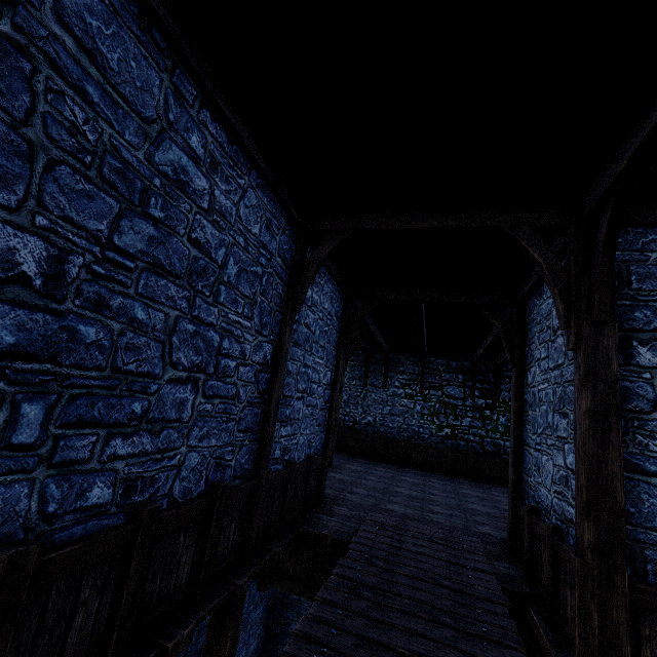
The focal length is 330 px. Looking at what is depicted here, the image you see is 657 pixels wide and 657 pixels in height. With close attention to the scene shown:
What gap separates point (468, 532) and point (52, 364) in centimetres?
777

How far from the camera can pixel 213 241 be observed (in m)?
3.34

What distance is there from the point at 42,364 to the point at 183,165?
1.94 m

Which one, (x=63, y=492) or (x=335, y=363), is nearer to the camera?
(x=63, y=492)

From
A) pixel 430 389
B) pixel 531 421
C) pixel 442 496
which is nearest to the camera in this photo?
pixel 531 421

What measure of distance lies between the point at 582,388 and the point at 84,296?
4.70m

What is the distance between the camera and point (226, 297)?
3.62 meters

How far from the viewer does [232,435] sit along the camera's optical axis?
3.94 m

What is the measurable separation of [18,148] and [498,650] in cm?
528

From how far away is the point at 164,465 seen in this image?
116 inches

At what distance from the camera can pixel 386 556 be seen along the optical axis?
15.2 feet

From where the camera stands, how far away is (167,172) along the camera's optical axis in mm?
2744

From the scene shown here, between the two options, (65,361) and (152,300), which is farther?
(152,300)

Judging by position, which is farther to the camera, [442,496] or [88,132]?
[442,496]

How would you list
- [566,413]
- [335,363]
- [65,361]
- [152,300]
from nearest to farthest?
[65,361] → [152,300] → [566,413] → [335,363]

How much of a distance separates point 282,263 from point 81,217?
288 centimetres

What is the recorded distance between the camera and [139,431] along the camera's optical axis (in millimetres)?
2668

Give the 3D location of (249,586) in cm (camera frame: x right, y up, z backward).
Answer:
(-159, -523, -666)

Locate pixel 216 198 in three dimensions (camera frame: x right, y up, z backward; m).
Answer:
(-1.14, 1.32, -3.34)

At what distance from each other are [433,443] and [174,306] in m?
14.3

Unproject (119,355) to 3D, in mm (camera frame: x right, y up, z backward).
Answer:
(-1559, -203, -2451)

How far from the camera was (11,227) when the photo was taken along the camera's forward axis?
5.86 ft

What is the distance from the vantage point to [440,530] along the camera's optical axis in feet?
20.0
